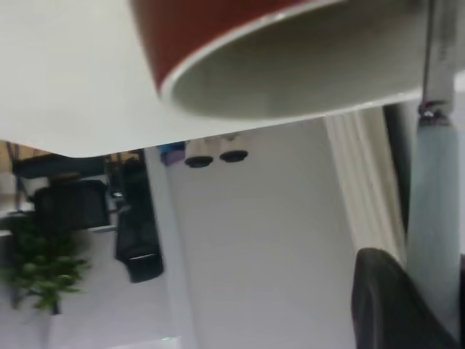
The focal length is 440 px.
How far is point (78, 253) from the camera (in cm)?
511.1
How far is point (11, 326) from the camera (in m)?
5.137
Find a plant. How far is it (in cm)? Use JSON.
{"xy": [46, 270], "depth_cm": 520.0}
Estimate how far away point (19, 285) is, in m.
5.242
